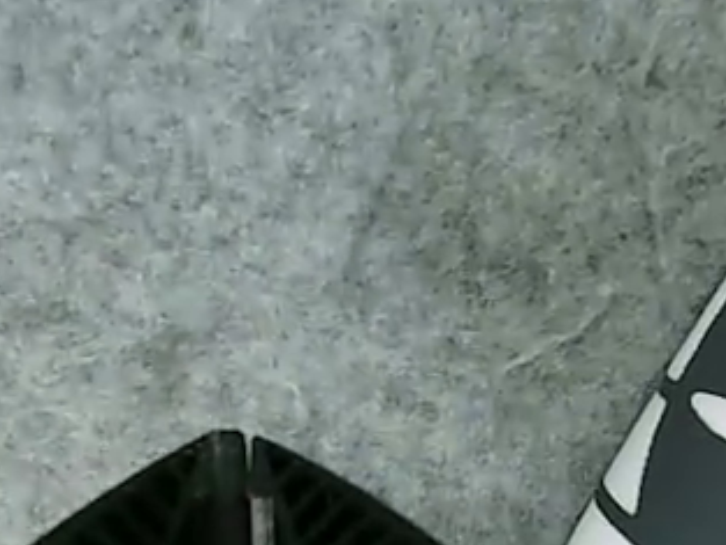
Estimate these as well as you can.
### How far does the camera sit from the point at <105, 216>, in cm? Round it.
16 centimeters

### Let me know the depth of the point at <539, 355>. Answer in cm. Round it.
17 centimeters

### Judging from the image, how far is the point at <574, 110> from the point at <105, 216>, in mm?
71 millimeters

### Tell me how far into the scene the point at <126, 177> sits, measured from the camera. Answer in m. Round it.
0.15 meters

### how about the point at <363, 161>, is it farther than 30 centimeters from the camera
no

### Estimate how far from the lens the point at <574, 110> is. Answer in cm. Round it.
16 centimeters

